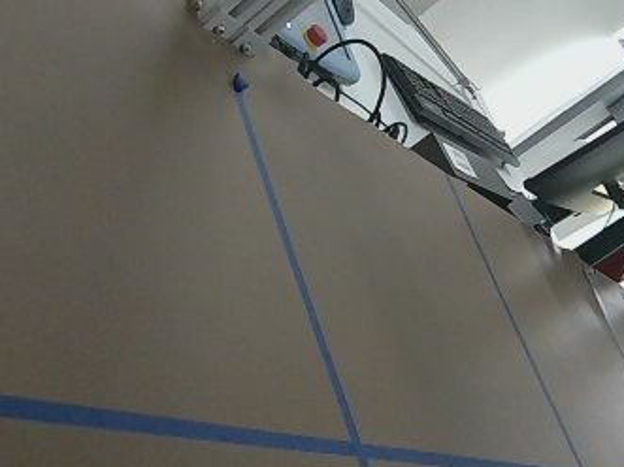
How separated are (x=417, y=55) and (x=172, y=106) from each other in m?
1.218

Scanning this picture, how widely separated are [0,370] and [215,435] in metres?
0.125

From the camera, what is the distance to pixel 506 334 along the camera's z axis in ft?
3.021

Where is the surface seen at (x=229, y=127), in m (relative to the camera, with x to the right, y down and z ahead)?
(-0.063, -0.083, 0.691)

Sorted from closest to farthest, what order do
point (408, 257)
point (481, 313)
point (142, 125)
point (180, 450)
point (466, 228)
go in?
point (180, 450), point (142, 125), point (408, 257), point (481, 313), point (466, 228)

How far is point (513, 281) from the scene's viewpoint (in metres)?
1.045

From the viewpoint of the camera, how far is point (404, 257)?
2.685 ft

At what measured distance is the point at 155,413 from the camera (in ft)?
1.472

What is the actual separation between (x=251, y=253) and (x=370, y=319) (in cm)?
13.2

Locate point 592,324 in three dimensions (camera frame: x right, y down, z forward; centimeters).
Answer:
(40.5, 13.3, 123.3)

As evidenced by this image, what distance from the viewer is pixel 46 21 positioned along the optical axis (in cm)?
57.5

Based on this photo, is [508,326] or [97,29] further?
[508,326]

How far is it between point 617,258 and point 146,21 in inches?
44.72

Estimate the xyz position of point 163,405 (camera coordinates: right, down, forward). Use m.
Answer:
(-0.074, 0.087, 0.456)

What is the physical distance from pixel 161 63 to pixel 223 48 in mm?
111

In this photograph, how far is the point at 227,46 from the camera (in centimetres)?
76.7

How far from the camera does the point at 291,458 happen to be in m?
0.512

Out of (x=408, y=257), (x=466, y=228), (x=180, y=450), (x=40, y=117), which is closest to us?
(x=180, y=450)

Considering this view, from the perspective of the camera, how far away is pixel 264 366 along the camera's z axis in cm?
54.3

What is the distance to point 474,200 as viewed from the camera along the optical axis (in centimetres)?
111.3

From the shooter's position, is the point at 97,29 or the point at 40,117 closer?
the point at 40,117

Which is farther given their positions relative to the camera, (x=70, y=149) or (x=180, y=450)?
(x=70, y=149)

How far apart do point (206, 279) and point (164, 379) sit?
0.307 feet
